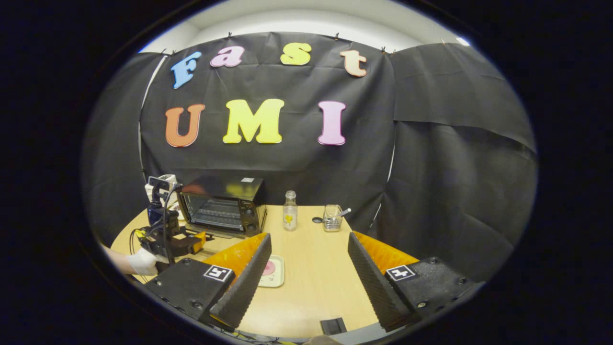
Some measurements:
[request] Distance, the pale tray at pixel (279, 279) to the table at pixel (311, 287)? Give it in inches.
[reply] 3.9 inches.
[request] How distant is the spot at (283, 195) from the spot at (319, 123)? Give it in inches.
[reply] 20.7 inches.
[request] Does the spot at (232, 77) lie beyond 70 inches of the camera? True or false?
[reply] False.
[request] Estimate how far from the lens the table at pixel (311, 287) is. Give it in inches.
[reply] 13.0 inches.
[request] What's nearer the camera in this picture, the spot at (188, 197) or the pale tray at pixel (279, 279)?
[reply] The pale tray at pixel (279, 279).
